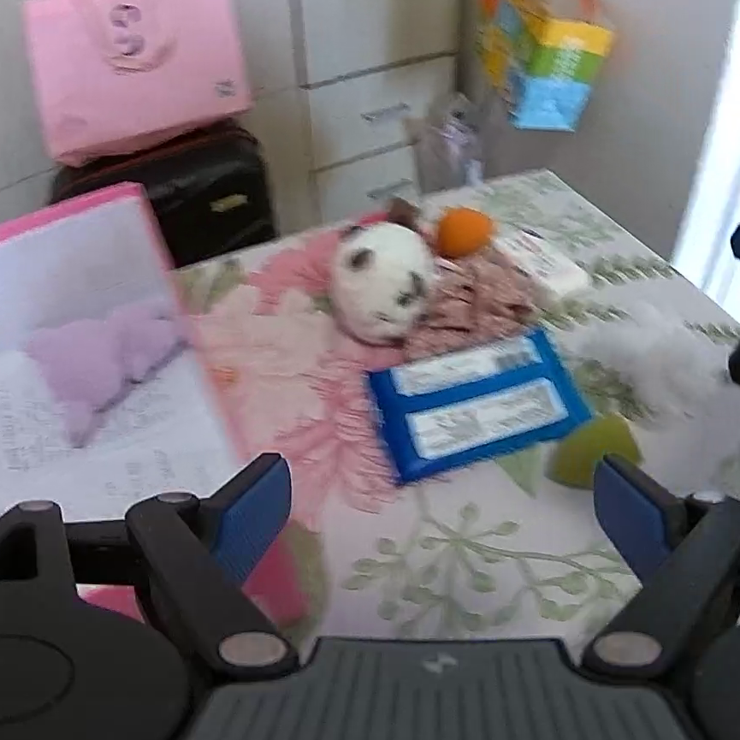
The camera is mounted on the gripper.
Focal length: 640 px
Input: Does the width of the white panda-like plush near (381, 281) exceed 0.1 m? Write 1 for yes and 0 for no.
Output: 0
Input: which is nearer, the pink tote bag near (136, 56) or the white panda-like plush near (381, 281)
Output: The white panda-like plush is nearer.
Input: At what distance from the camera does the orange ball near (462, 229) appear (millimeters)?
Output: Somewhere near 506 mm.
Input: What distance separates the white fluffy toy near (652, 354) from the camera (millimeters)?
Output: The camera is 383 mm from the white fluffy toy near (652, 354).
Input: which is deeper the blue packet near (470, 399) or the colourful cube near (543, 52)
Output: Probably the colourful cube.
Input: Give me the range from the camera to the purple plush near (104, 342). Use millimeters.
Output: The purple plush near (104, 342) sits about 392 mm away.
